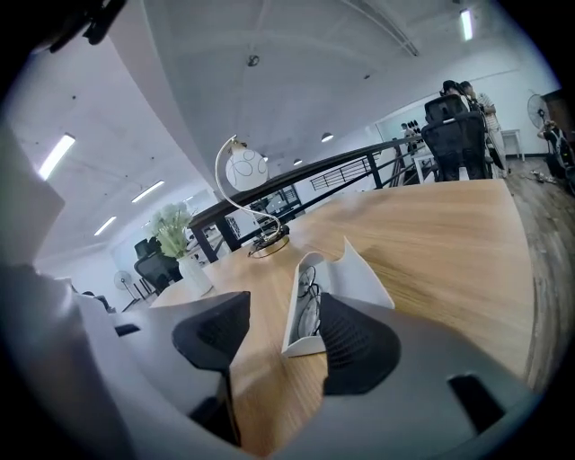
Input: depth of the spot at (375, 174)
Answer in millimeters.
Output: around 1156 mm
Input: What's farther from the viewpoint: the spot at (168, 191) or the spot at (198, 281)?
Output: the spot at (168, 191)
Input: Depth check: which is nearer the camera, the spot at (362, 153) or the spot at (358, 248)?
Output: the spot at (358, 248)
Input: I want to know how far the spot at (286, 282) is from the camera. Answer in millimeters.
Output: around 263 mm
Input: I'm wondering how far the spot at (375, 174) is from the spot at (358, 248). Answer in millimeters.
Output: around 1281 mm
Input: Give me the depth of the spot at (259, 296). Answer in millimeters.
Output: around 253 mm
